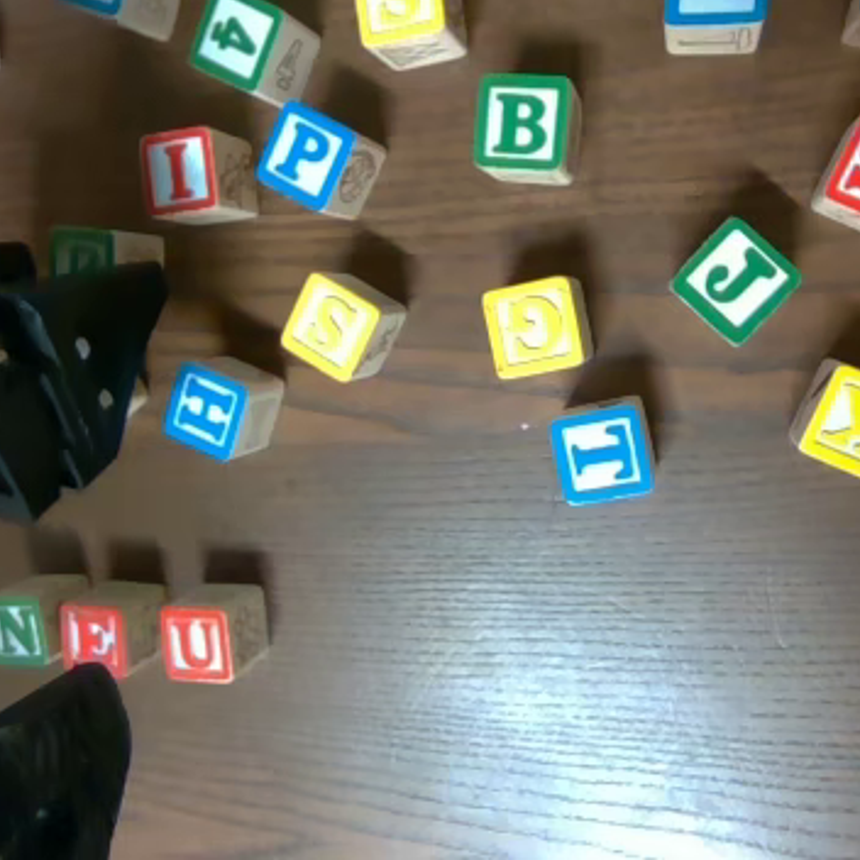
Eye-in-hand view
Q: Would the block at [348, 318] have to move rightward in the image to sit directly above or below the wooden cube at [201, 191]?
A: no
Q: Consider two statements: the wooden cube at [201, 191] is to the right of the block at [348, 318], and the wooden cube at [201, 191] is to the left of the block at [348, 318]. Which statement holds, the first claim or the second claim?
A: the second claim
